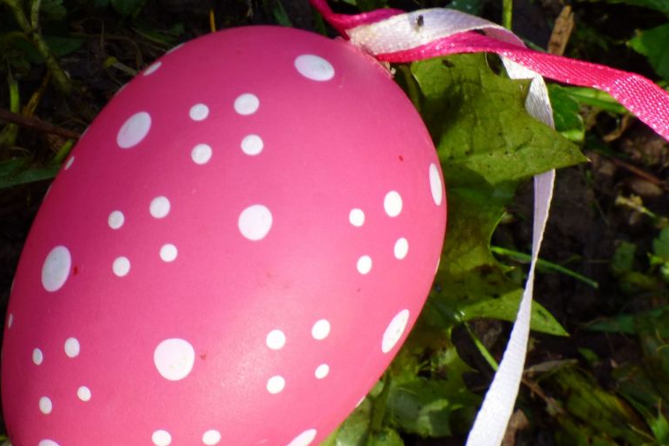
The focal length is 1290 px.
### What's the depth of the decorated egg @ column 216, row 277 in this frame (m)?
0.124 meters

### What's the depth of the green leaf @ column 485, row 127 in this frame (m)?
0.146 meters

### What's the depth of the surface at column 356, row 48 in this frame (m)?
0.135 meters

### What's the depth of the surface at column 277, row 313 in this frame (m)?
0.125 meters

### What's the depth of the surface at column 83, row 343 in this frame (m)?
0.126 meters

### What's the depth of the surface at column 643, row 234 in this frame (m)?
0.173 meters

